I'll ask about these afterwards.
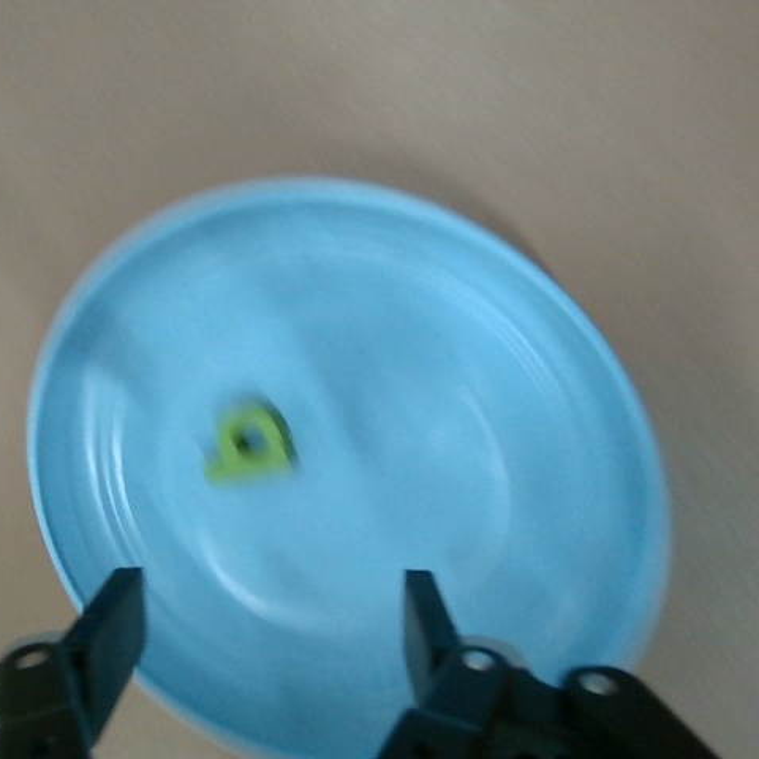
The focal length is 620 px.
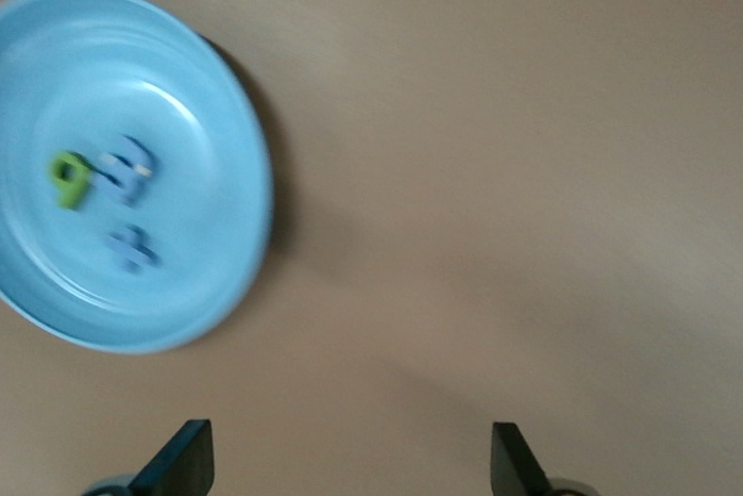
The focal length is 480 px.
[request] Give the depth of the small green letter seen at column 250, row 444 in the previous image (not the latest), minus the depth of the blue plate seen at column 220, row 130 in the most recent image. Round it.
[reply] -6 cm
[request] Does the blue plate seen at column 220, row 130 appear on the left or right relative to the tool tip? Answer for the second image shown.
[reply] left
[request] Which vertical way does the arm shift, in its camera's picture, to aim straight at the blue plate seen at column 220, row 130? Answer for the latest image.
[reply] up
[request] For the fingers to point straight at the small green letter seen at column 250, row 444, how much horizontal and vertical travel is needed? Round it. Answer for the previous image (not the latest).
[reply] left: 1 cm, up: 4 cm
